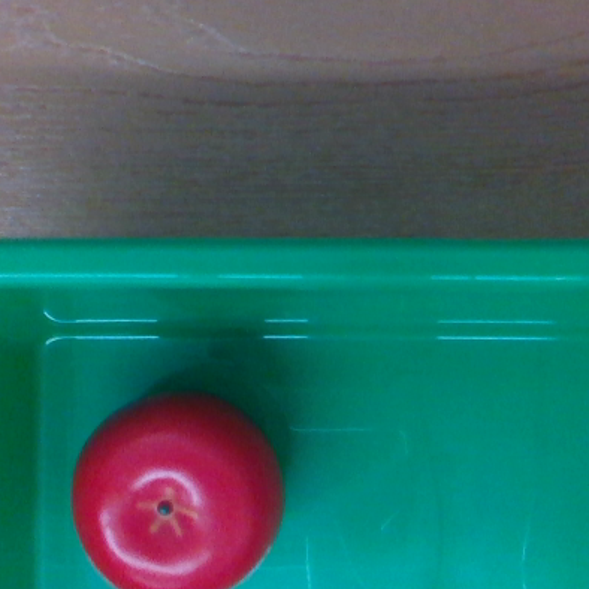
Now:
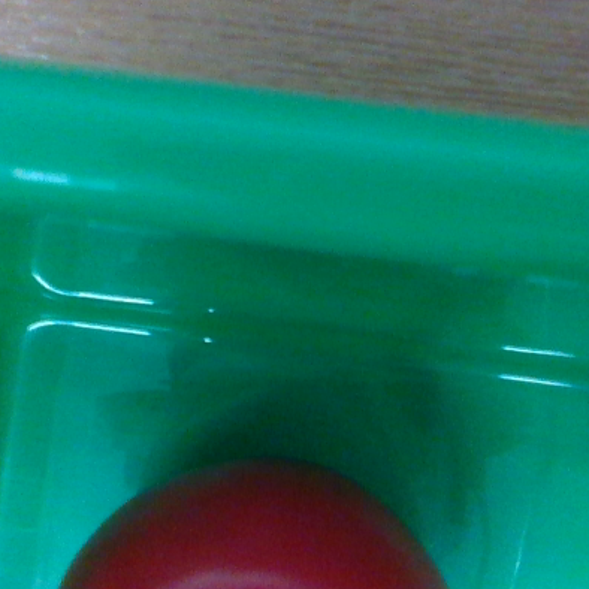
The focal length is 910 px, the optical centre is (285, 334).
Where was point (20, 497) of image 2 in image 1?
[55, 438]
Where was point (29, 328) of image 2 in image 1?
[46, 342]
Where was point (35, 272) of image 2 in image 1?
[47, 312]
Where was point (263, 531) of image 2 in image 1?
[171, 416]
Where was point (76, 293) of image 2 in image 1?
[74, 321]
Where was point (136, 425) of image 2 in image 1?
[114, 389]
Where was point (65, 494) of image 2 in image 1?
[79, 433]
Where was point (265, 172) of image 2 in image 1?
[116, 264]
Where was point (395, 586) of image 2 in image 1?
[237, 435]
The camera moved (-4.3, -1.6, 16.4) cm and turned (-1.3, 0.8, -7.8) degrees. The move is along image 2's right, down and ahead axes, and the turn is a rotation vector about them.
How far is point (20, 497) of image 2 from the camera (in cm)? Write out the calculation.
Match in image 1: (55, 438)
Lens distortion: small
Without the rotation = (55, 438) rotated by (1.3, -0.8, 7.8) degrees = (31, 384)
Disparity in y = 384 - 497 = -113 px
Pixels from centre = 384 - 334 = 50 px
Depth = (focal length * move down - pixels from centre * move ahead) / disparity = (910 * (-1.6) - 50 * 16.4) / (-113) = (-1456 - 820) / (-113) = -2276 / (-113) = 20.1 cm
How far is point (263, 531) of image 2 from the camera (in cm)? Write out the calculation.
Match in image 1: (171, 416)
Lens distortion: small
Without the rotation = (171, 416) rotated by (1.3, -0.8, 7.8) degrees = (150, 378)
Disparity in y = 378 - 531 = -153 px
Pixels from centre = 378 - 334 = 44 px
Depth = (focal length * move down - pixels from centre * move ahead) / disparity = (910 * (-1.6) - 44 * 16.4) / (-153) = (-1456 - 721.6) / (-153) = -2177.6 / (-153) = 14.2 cm
